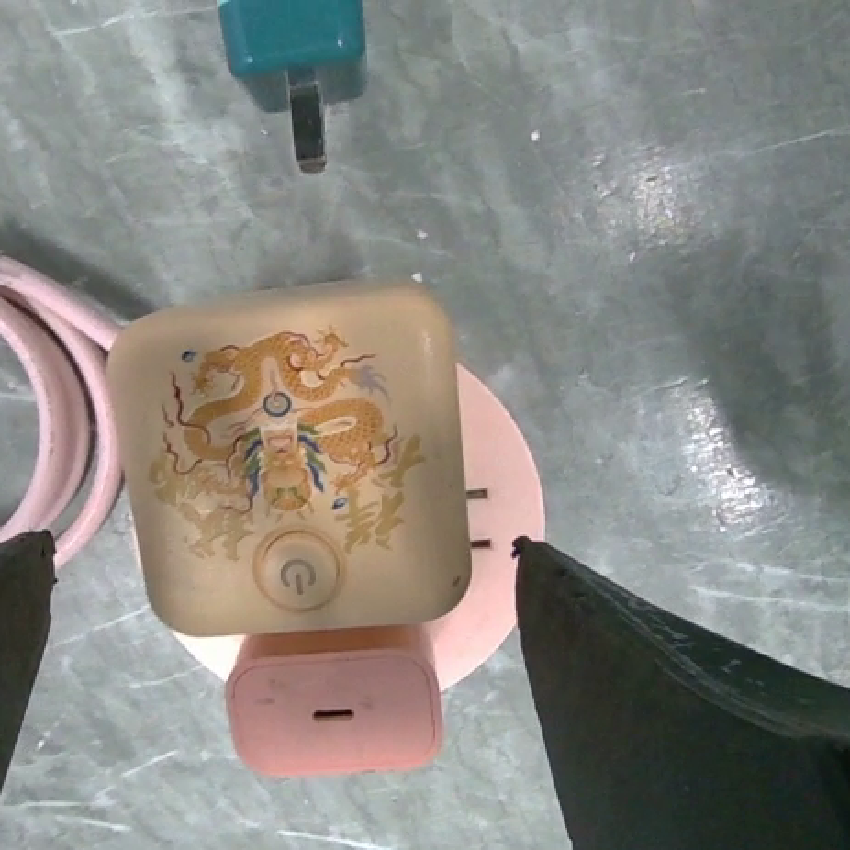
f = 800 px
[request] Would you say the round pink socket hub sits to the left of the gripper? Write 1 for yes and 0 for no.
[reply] 0
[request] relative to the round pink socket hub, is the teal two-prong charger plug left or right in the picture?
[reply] left
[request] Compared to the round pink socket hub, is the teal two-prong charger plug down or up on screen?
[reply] up
